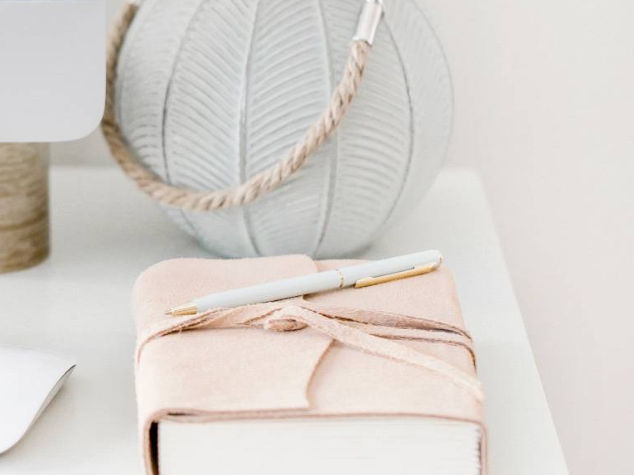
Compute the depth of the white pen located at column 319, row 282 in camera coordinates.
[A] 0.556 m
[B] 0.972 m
[B]
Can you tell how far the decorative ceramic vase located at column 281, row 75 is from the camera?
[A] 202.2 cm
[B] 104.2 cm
[B]
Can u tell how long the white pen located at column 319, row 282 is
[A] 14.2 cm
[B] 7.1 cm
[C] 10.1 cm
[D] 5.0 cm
[A]
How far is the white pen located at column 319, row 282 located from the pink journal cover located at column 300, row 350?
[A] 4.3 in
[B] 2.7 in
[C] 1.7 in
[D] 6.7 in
[B]
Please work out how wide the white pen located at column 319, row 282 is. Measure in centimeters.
0.8 cm
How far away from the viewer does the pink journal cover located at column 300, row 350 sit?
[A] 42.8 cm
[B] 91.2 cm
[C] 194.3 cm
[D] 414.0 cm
[B]
